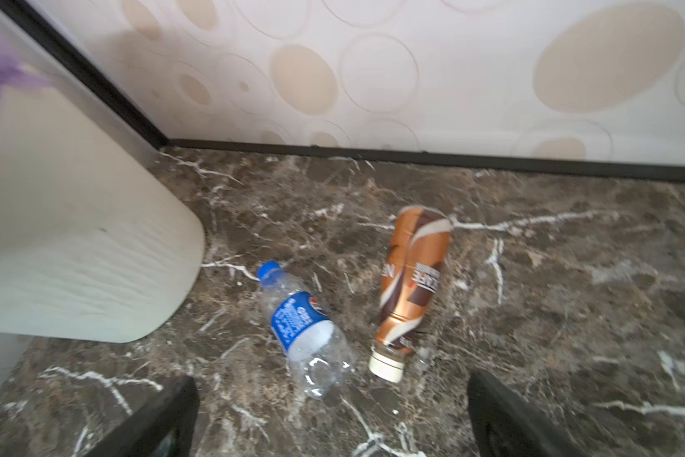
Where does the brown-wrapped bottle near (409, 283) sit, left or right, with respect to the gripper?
right
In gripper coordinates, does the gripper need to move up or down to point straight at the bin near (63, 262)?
down
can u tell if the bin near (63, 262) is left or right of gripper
left
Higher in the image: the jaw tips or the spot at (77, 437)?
the jaw tips
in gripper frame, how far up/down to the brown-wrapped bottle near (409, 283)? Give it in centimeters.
8.1 centimeters down
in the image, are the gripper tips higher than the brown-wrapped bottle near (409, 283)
no
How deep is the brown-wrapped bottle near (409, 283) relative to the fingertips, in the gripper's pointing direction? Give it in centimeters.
15.8 centimeters
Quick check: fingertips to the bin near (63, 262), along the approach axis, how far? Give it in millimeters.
169 millimeters
